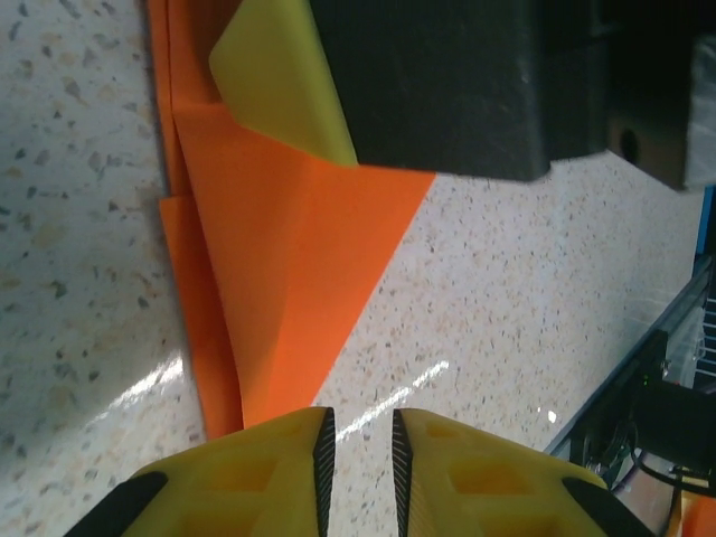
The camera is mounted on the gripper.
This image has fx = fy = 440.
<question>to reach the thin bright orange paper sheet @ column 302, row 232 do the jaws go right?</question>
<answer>No.</answer>
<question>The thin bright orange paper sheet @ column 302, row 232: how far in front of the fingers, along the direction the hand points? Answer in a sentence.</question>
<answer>Along where the gripper points, the separation between its tips and the thin bright orange paper sheet @ column 302, row 232 is 52 mm.</answer>
